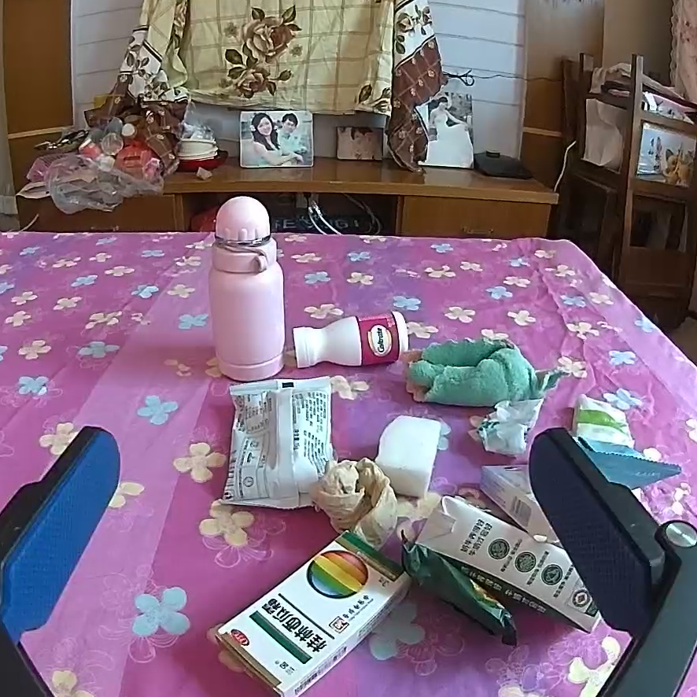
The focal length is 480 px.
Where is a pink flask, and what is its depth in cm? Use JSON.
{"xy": [245, 280], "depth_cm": 40.8}
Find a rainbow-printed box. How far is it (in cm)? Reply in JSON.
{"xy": [289, 639], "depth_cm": 19.7}
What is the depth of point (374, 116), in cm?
166.0
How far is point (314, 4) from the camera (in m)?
1.390
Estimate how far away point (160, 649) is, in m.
0.205
